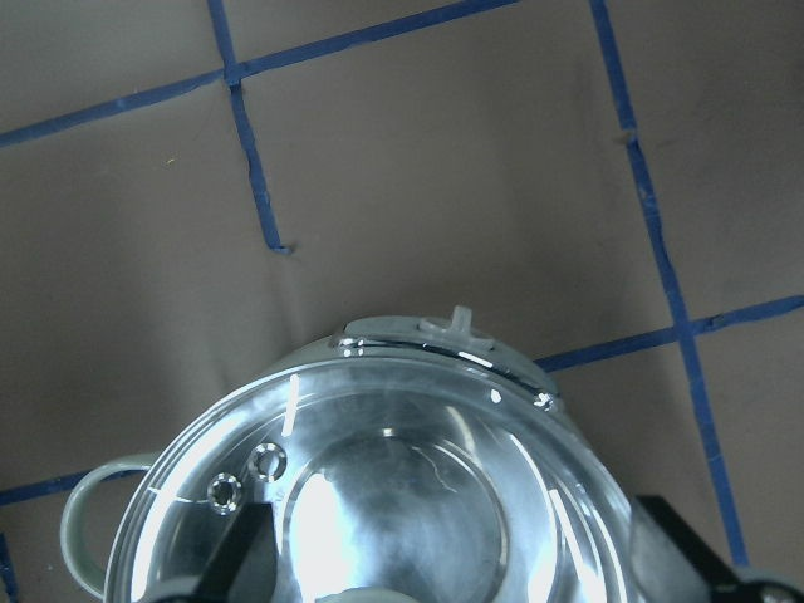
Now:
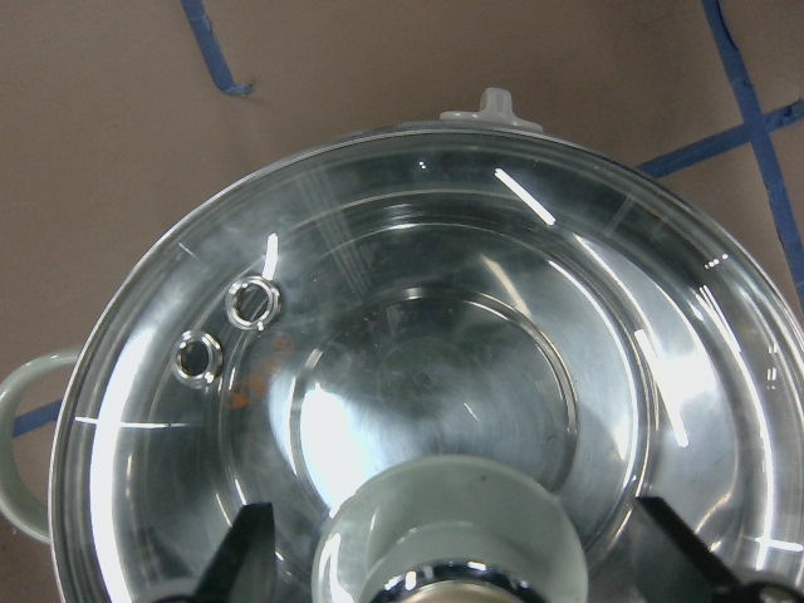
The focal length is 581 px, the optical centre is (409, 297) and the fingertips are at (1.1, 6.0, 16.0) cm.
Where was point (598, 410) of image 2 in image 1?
[525, 544]
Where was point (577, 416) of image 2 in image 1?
[508, 547]
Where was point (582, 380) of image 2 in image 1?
[515, 518]
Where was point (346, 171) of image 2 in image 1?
[340, 372]
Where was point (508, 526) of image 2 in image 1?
out of view
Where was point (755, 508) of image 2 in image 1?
out of view
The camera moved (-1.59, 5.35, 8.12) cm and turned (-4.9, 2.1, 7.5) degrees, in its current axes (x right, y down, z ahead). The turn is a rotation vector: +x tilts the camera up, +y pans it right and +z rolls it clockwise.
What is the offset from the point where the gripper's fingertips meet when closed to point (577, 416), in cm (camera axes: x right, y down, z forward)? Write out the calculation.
In image 1: (508, 547)
Lens distortion: small
Corrected for the turn = (508, 547) rotated by (4.9, -2.1, -7.5) degrees = (511, 476)
Parallax in x = 511 - 577 = -66 px
Pixels from centre = 511 - 409 = 102 px
Depth = (focal length · move right - pixels from centre · move ahead) / parallax = (581 · (-1.59) - 102 · 8.12) / (-66) = (-923.79 - 828.24) / (-66) = -1752.03 / (-66) = 26.5 cm
Right of the camera = (x - centre x) · depth / focal length = (577 - 409) · 26.5 / 581 = 7.7 cm
Down from the camera = (y - centre y) · depth / focal length = (416 - 297) · 26.5 / 581 = 5.4 cm
Offset = (right, down, depth) - fingertips = (7.7, 5.4, 26.5) - (1.1, 6.0, 16.0) = (6.6, -0.6, 10.5) cm
Would the fingertips close on that exact spot? no
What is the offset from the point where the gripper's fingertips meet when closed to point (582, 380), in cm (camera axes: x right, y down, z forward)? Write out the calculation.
In image 1: (515, 518)
Lens distortion: small
Corrected for the turn = (515, 518) rotated by (4.9, -2.1, -7.5) degrees = (514, 448)
Parallax in x = 514 - 582 = -68 px
Pixels from centre = 514 - 409 = 105 px
Depth = (focal length · move right - pixels from centre · move ahead) / parallax = (581 · (-1.59) - 105 · 8.12) / (-68) = (-923.79 - 852.6) / (-68) = -1776.39 / (-68) = 26.1 cm
Right of the camera = (x - centre x) · depth / focal length = (582 - 409) · 26.1 / 581 = 7.8 cm
Down from the camera = (y - centre y) · depth / focal length = (380 - 297) · 26.1 / 581 = 3.7 cm
Offset = (right, down, depth) - fingertips = (7.8, 3.7, 26.1) - (1.1, 6.0, 16.0) = (6.7, -2.3, 10.1) cm
Would the fingertips close on that exact spot? no
